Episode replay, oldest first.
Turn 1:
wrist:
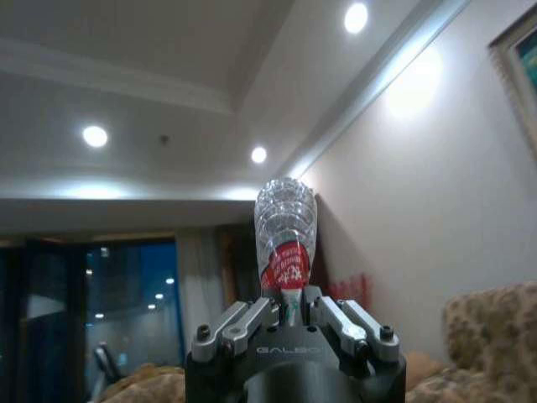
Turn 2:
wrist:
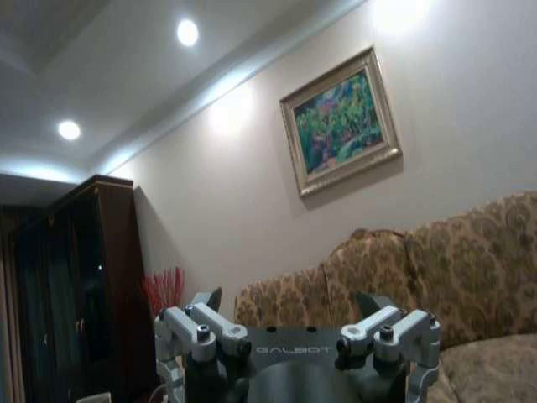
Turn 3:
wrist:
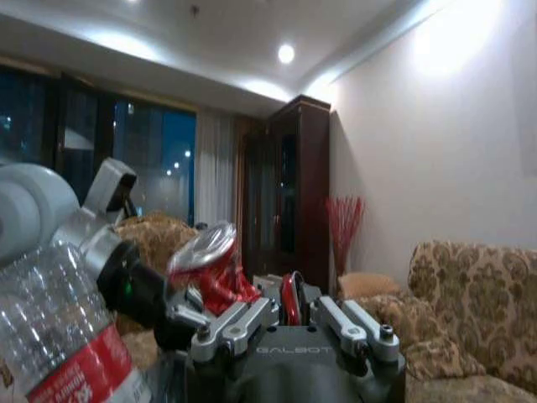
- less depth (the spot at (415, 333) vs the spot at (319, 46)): The spot at (415, 333).
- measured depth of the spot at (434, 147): 2.1 m.
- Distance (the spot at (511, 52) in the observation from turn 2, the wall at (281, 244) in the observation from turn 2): 1.9 m.
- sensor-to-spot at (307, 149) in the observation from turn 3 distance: 3.0 m.
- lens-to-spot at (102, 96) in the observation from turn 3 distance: 3.4 m.
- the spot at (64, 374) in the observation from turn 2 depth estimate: 2.7 m.
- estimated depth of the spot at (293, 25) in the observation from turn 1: 2.0 m.
